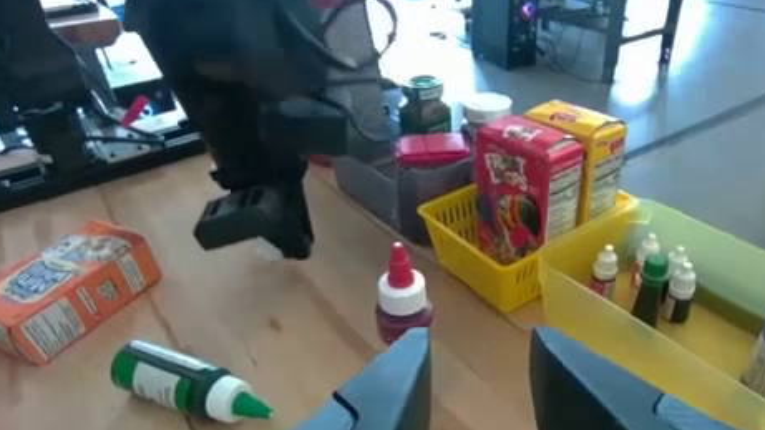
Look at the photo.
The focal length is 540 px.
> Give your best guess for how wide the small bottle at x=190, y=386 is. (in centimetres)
approximately 3.3 cm
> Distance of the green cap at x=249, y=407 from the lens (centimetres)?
approximately 33.5 cm
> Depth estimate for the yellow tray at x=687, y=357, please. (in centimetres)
approximately 29.5 cm
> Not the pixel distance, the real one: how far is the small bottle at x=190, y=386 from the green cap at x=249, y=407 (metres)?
approximately 0.040 m
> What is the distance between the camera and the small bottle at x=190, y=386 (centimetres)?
approximately 33.6 cm
